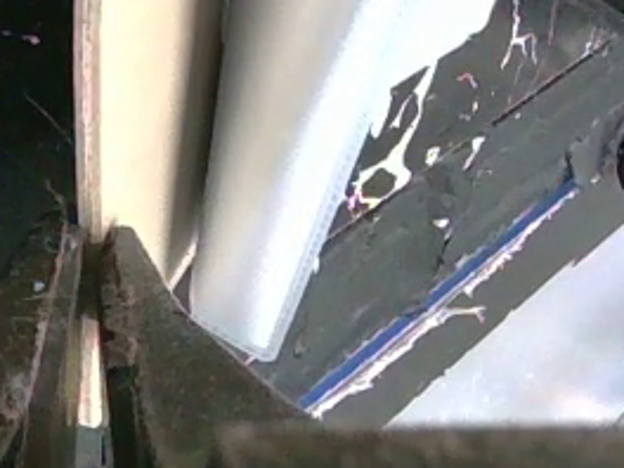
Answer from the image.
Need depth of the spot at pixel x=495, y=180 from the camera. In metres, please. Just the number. 0.354
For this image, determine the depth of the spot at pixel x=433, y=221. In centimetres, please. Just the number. 33.2
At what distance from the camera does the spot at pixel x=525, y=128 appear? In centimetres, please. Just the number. 35.2
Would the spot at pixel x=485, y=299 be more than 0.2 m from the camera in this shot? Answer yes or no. Yes.
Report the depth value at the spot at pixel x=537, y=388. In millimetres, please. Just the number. 554
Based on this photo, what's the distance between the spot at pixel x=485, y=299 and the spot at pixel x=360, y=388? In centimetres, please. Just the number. 7.7
